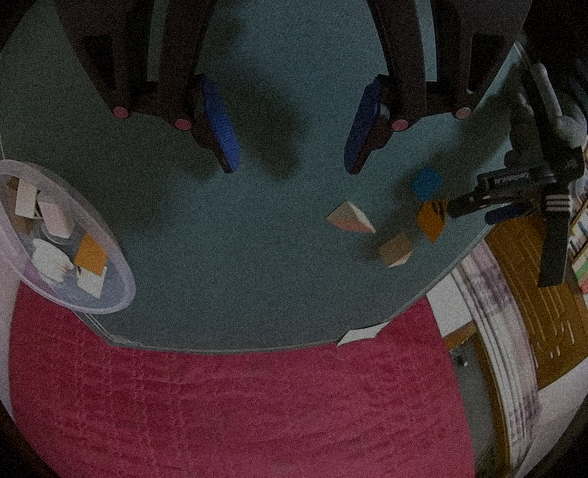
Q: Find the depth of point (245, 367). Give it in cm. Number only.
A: 51.3
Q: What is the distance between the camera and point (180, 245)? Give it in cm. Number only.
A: 19.4
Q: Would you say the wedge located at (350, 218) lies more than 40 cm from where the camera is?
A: no
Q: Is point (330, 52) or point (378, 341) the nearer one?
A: point (330, 52)
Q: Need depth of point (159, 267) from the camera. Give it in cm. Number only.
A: 21.0
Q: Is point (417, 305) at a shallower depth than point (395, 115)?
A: no
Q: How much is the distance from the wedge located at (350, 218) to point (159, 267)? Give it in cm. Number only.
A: 20.0
